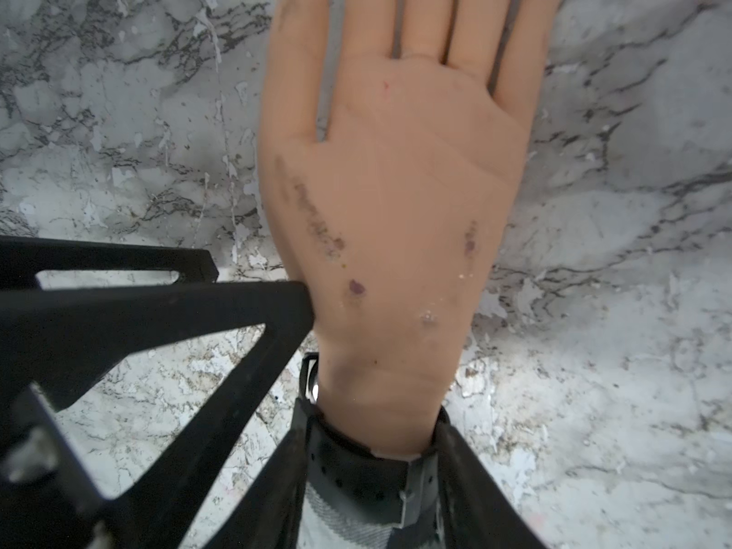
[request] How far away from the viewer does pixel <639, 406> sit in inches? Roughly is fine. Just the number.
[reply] 5
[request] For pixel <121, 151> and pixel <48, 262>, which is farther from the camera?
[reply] pixel <121, 151>
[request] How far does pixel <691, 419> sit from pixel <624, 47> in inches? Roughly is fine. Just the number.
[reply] 5
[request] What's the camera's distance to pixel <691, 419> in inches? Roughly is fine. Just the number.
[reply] 5
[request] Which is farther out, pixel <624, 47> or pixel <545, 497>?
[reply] pixel <545, 497>
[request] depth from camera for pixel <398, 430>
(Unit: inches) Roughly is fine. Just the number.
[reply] 4
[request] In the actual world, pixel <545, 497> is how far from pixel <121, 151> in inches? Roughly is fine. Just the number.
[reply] 10
